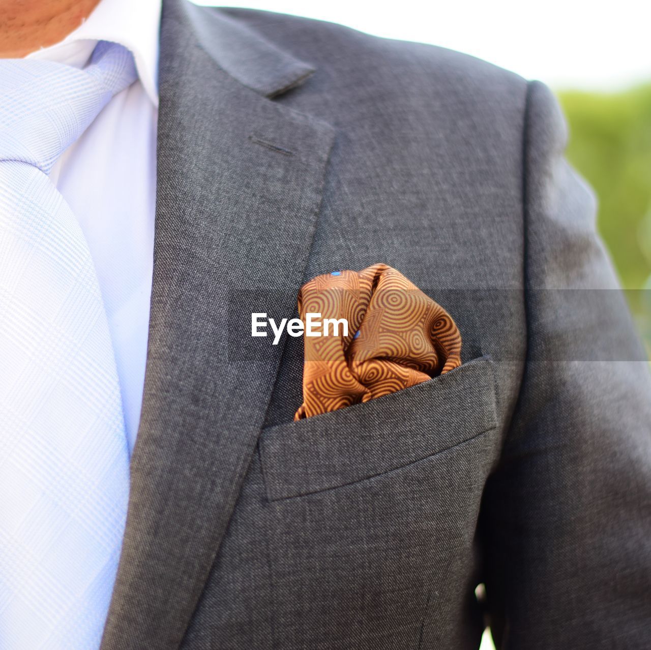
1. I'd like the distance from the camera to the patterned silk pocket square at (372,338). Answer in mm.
419 mm.
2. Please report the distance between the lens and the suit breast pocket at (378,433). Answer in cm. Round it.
43 cm.
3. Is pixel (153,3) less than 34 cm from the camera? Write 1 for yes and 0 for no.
0
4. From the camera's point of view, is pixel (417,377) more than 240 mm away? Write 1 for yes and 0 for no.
1
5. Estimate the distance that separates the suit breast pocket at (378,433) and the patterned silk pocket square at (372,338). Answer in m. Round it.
0.04 m.
